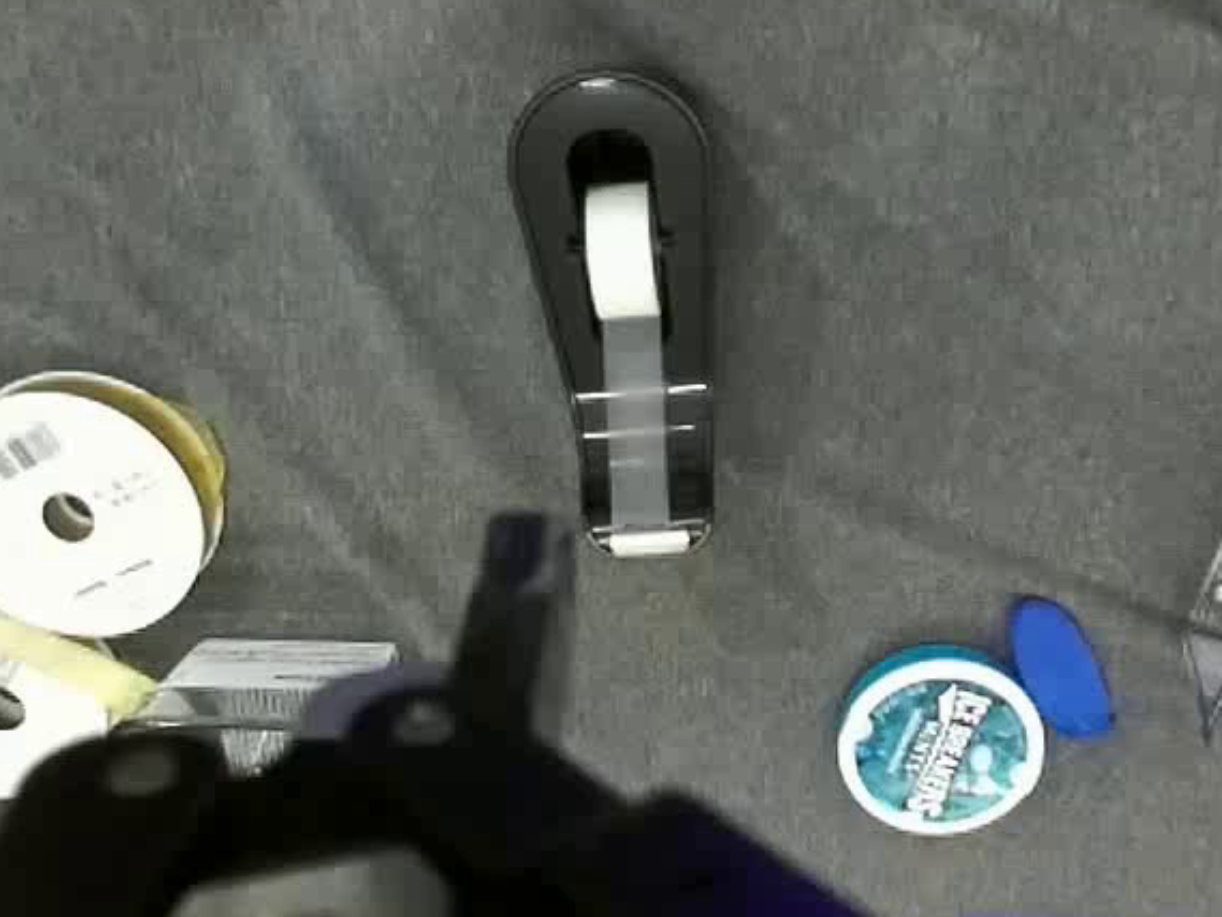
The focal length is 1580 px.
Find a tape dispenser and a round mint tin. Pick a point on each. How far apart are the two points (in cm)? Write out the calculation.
Tape dispenser: pixel (630, 318), depth ≈ 51.0 cm
Round mint tin: pixel (946, 739), depth ≈ 60.0 cm
Gap in the image plane ≈ 19.3 cm
Depth gap = 60.0 − 51.0 = 9.0 cm
Straight-line distance = √(gap in the image plane² + depth gap²) = √(19.3² + 9.0²) = 21.3 cm
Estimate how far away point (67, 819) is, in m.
0.10
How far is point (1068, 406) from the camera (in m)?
0.57
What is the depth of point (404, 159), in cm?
53.8
